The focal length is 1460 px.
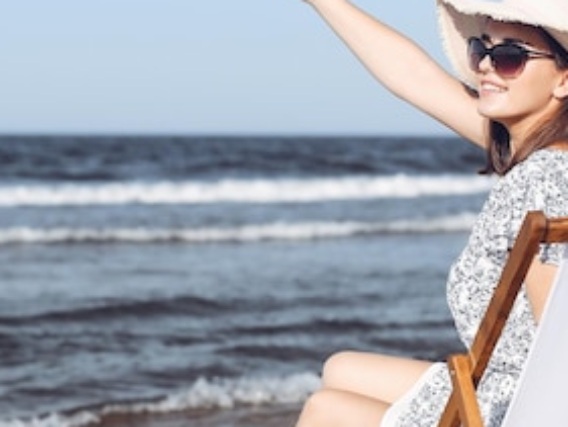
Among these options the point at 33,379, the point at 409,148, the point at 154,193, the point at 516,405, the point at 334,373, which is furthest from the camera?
the point at 409,148

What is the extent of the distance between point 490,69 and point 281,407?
13.3 feet

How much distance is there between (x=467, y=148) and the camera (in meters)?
44.0

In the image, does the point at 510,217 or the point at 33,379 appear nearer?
the point at 510,217

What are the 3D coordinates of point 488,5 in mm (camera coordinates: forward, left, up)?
(3241, -450, 459)

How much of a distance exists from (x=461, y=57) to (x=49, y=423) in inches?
137

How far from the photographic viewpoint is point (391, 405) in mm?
3310

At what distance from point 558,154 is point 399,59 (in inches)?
32.5

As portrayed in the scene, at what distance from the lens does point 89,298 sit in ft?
34.8

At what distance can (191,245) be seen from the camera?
15472mm

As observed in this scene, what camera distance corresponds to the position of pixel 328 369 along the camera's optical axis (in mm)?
3636

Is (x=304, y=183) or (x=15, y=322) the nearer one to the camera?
(x=15, y=322)

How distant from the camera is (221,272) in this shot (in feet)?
41.5

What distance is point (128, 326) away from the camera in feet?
30.1

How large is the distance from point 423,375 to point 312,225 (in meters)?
14.9

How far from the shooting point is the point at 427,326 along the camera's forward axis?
30.7 feet

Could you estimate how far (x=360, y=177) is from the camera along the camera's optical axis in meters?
30.3

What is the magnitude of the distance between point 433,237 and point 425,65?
43.1 feet

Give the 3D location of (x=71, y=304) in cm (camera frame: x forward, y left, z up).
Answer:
(1025, 149, -64)

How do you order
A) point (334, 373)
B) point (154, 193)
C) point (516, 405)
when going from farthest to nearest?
point (154, 193), point (334, 373), point (516, 405)

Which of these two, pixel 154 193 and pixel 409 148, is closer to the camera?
pixel 154 193

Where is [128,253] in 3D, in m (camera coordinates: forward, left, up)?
(14.42, 1.54, -0.40)

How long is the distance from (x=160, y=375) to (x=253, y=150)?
96.8 feet
